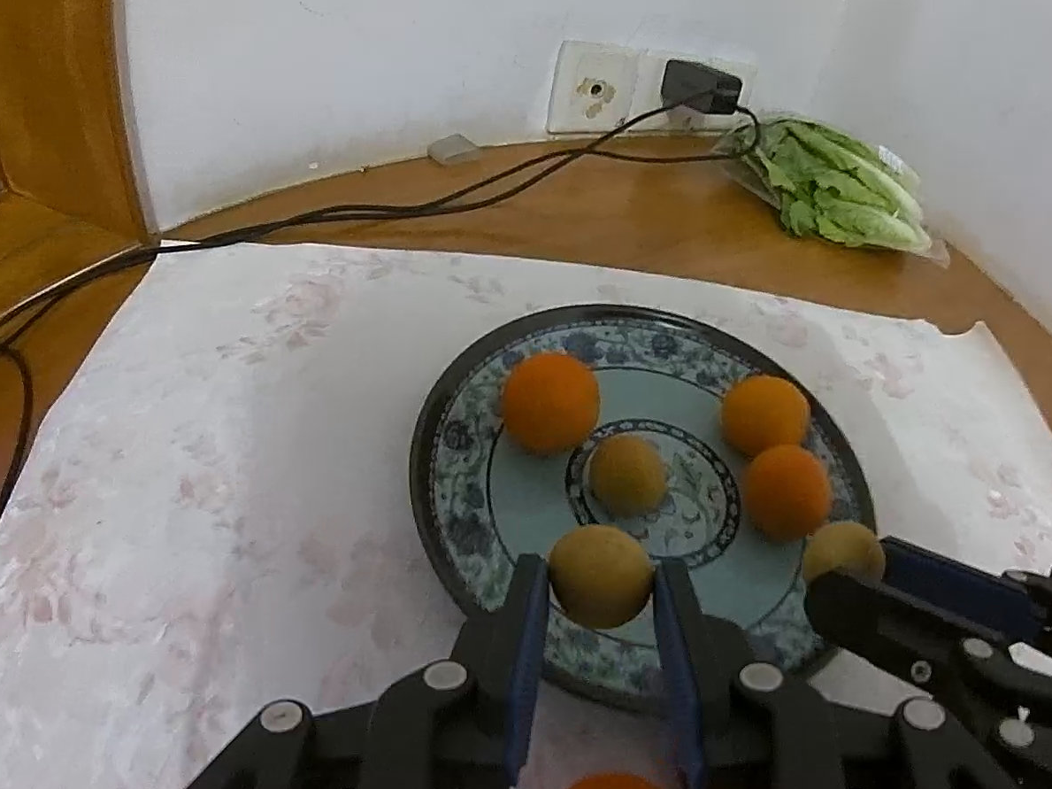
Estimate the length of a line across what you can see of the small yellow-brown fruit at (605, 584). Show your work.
Real size: about 2.5 cm
Edge pixels: (574, 529), (628, 622)
Apparent size = sqrt((628 - 574)^2 + (622 - 529)^2) = 108 px
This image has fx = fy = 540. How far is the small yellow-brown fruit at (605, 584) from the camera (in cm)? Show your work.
Depth = focal length * real size / apparent size = 540 * 2.5 / 108 = 12.5 cm
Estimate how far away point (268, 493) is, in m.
0.168
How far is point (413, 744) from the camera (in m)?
0.062
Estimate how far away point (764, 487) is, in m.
0.189
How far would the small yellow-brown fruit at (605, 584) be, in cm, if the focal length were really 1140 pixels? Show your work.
Depth = focal length * real size / apparent size = 1140 * 2.5 / 108 = 26.4 cm
